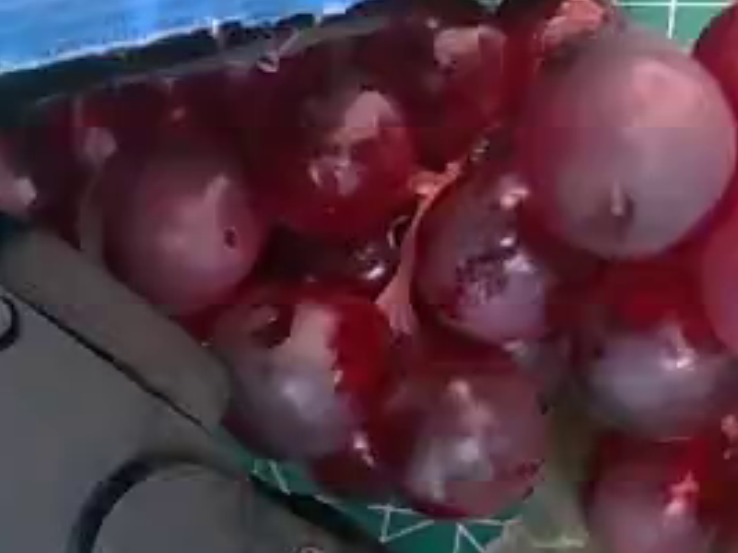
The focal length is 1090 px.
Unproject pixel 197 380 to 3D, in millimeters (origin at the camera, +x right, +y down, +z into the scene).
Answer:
(-14, 9, 92)

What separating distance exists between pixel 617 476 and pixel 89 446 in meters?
0.05

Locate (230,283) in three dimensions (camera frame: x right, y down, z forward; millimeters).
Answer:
(-14, 1, 110)

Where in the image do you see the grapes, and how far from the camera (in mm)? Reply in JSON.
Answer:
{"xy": [650, 300], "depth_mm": 100}

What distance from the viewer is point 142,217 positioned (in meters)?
0.10

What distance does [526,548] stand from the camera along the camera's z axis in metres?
0.12

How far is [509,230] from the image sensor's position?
0.10 m

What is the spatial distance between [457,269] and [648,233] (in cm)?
2.2

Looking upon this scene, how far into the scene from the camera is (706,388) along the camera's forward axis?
0.10 meters

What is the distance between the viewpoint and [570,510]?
0.12 meters

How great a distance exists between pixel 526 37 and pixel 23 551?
0.228 ft

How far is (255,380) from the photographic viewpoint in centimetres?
10.8

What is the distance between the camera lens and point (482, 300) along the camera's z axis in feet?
0.34

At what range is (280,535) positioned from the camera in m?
0.09
